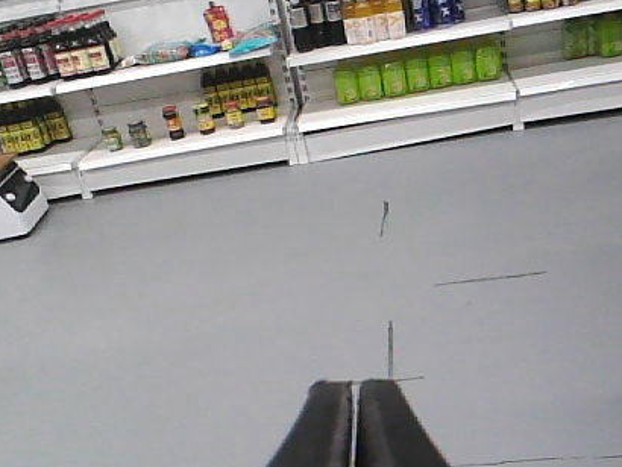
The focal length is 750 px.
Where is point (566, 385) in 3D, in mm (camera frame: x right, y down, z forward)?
(536, 322, 1546)

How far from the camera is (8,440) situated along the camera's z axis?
178.7 cm

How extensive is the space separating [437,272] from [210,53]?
5.110 feet

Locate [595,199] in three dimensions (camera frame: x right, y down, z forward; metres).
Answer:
(0.891, -0.107, 2.314)

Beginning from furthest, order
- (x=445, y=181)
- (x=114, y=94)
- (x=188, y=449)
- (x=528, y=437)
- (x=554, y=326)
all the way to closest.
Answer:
(x=114, y=94), (x=445, y=181), (x=554, y=326), (x=188, y=449), (x=528, y=437)

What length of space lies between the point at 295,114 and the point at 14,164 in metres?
1.171

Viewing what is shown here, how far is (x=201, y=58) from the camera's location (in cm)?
312.2

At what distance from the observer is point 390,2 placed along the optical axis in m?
2.966

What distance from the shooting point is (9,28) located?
3341mm

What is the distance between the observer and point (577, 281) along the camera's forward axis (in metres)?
1.902

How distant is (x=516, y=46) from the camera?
129.38 inches

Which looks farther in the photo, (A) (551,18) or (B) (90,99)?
(B) (90,99)

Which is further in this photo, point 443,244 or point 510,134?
point 510,134

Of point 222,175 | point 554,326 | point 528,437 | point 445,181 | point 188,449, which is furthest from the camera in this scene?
point 222,175

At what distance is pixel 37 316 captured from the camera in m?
2.351

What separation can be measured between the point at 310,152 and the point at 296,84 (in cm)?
42.2

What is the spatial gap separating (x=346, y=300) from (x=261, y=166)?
1.325 m

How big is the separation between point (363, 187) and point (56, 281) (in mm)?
1117

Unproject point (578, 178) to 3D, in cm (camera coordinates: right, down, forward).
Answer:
(90.2, -18.6, 249.3)

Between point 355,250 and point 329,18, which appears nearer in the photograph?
point 355,250

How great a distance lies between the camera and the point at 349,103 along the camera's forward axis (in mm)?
3277

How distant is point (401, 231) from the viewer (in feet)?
7.849

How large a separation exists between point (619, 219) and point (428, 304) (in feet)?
2.224
